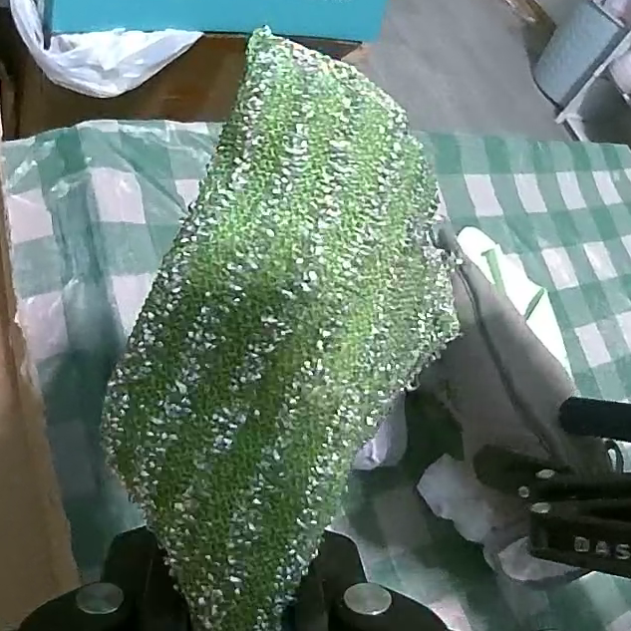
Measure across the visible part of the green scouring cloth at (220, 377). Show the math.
Physical size ≈ 3.8 cm
Endpoints: (128, 340), (369, 439)
Size in pixels = √((369 − 128)² + (439 − 340)²) = 261 px
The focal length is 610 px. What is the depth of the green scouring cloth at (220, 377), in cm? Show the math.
Depth = focal length × physical size ÷ size in pixels = 610 × 3.8 ÷ 261 = 8.9 cm
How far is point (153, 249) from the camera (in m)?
0.331
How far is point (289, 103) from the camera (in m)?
0.088
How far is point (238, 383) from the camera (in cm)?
8.2
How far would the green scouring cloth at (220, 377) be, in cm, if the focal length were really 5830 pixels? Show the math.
Depth = focal length × physical size ÷ size in pixels = 5830 × 3.8 ÷ 261 = 84.9 cm
